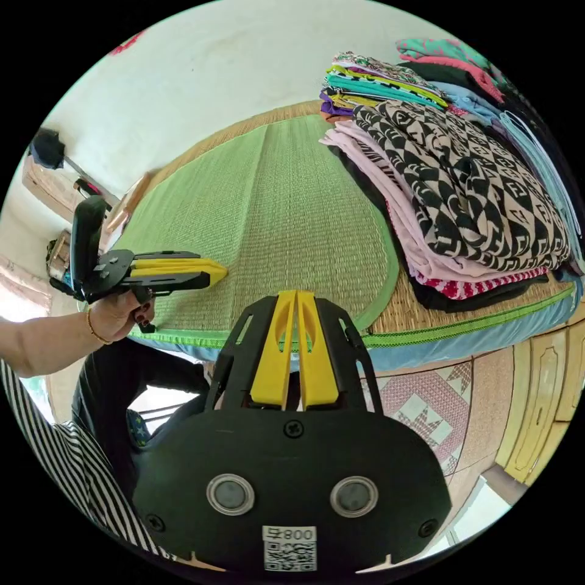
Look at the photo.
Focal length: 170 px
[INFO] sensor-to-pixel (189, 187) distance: 44.4 cm.
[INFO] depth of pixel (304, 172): 30.4 cm.
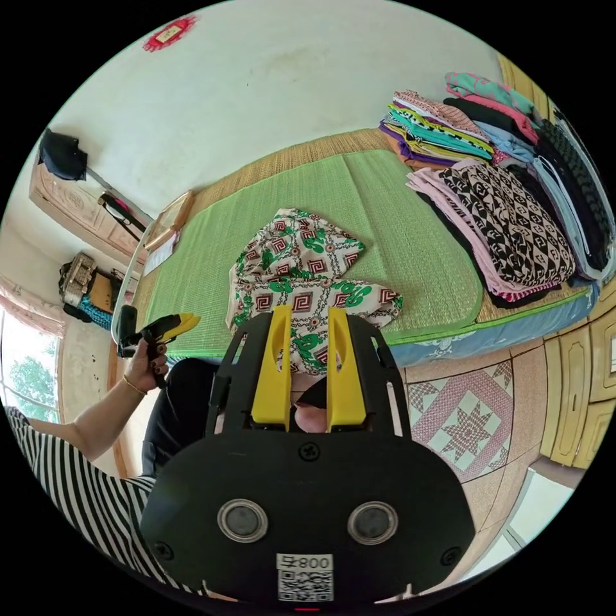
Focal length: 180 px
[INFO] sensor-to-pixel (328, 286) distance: 41.1 cm.
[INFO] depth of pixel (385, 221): 43.1 cm.
